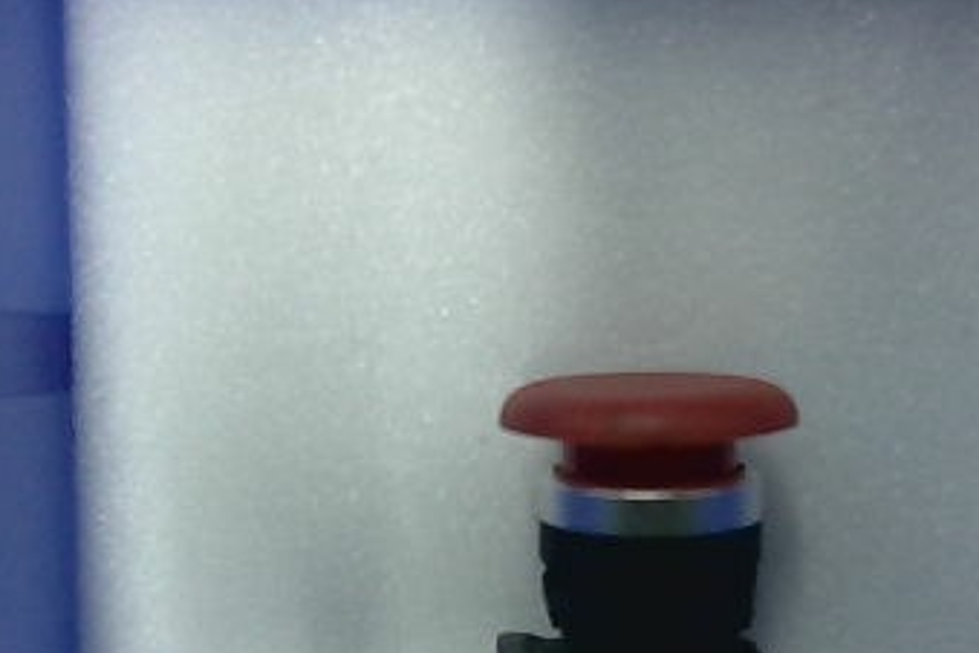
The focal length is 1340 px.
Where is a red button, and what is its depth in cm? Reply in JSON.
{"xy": [631, 429], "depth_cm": 16.7}
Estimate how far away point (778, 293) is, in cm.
20.0
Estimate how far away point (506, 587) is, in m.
0.207
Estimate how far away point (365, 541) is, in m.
0.207
